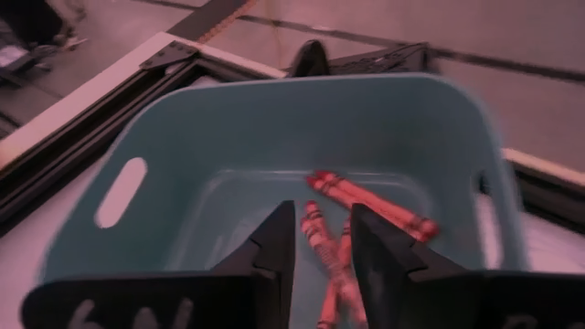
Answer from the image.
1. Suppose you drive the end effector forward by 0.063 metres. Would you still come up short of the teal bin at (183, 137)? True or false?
True
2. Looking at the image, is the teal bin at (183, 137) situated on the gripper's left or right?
left
